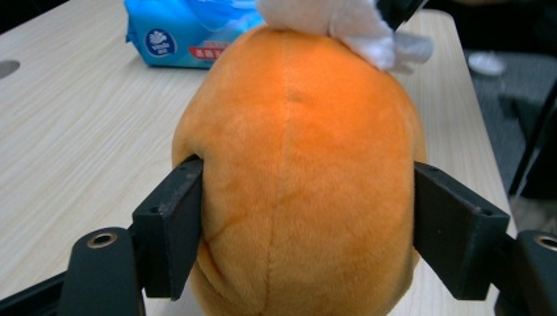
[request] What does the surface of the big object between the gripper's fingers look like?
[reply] It is soft and fuzzy, with a seam running down the middle.
[request] Is the surface at (306, 279) further back in the scene than the surface at (455, 78)? Reply YES or NO.
[reply] NO
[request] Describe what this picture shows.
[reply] Two black gripper fingers are on either side of an orange plush item above a light wood-look table, with a blue packet and something white behind it.
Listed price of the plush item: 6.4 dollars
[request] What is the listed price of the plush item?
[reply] The plush item is listed at 6.4 dollars.
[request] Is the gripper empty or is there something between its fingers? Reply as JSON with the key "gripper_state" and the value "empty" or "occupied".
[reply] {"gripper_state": "occupied"}
[request] Is the surface at (162, 16) or the surface at (191, 245) the nearer one? Tell me briefly.
[reply] The surface at (191, 245), by the look of it.
